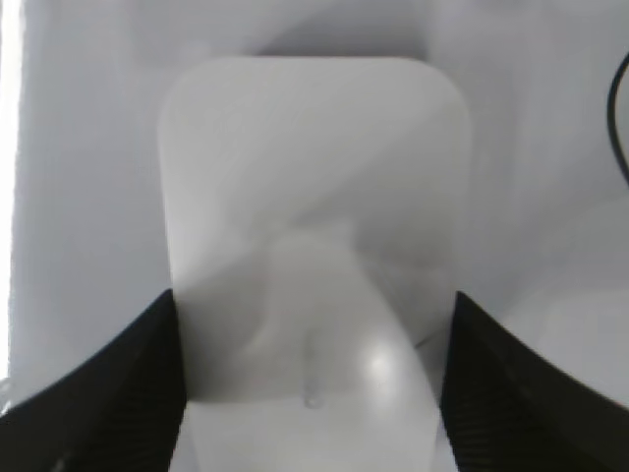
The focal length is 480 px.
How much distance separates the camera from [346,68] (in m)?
0.087

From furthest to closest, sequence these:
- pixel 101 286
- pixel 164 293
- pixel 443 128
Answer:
1. pixel 101 286
2. pixel 164 293
3. pixel 443 128

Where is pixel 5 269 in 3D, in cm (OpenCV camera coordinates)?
(-8.7, 1.4, 13.6)

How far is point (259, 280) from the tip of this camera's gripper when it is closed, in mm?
25

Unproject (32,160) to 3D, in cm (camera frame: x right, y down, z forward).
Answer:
(-7.0, -1.4, 12.0)

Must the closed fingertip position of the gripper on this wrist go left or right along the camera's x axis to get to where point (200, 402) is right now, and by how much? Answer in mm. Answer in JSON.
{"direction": "left", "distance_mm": 26}

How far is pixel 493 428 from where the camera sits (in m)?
0.082

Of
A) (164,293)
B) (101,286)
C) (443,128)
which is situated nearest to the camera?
(443,128)

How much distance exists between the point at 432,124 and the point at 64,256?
0.103 meters

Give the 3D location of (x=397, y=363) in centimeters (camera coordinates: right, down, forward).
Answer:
(1.8, 3.3, 11.0)

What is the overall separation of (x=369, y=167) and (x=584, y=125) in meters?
0.050

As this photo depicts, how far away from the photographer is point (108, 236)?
0.420ft

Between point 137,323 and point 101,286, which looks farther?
point 101,286

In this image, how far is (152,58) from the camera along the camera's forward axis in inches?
4.18

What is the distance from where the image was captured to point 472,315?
0.100 metres

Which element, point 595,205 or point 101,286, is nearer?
point 595,205

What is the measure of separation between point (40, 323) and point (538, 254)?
5.52 inches

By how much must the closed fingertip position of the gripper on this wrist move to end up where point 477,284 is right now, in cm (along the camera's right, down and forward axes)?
(4.3, -0.8, 0.6)

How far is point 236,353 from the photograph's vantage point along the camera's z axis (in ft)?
0.357

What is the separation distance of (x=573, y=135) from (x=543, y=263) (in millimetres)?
33

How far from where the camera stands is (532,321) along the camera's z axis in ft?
0.430

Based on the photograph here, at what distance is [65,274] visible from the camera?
13.5 cm

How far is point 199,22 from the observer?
0.335 feet

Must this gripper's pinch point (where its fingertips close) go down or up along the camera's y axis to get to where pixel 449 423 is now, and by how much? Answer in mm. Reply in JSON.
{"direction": "down", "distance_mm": 19}

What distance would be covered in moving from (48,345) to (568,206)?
0.150 metres

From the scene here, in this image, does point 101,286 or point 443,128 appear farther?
point 101,286

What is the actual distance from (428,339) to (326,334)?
0.074 feet
